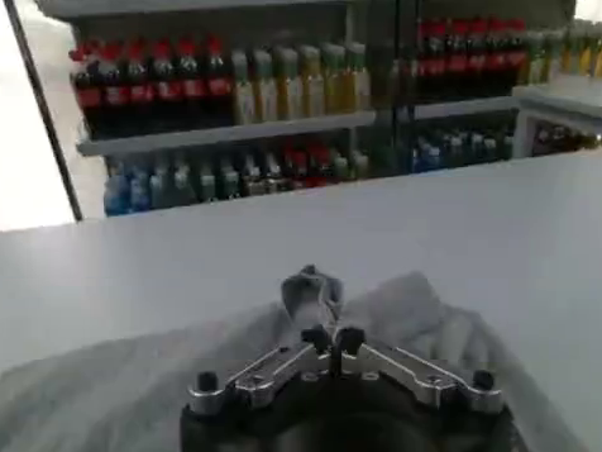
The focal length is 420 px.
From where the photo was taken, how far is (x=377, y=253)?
40.6 centimetres

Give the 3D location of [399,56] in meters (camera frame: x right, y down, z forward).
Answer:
(0.273, -0.472, 1.163)

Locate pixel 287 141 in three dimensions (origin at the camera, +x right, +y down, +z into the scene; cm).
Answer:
(-4.6, -29.9, 148.1)

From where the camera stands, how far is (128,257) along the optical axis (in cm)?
43.1

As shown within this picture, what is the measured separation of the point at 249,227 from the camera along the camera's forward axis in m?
0.48

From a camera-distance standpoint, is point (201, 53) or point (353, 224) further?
point (201, 53)

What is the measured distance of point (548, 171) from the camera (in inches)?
22.64

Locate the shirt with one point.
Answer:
[433, 327]

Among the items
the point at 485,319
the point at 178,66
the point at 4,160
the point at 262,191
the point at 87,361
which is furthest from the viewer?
the point at 4,160

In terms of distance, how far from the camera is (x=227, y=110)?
4.143 feet

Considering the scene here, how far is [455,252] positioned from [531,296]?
0.08 meters

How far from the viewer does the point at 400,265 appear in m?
0.39

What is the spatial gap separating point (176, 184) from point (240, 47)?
1.849ft

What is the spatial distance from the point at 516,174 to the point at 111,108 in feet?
3.47

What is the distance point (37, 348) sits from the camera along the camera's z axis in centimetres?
31.3

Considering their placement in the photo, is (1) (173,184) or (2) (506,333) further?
(1) (173,184)

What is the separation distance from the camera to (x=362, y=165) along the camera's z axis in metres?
1.39

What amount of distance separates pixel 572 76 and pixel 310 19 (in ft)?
2.88
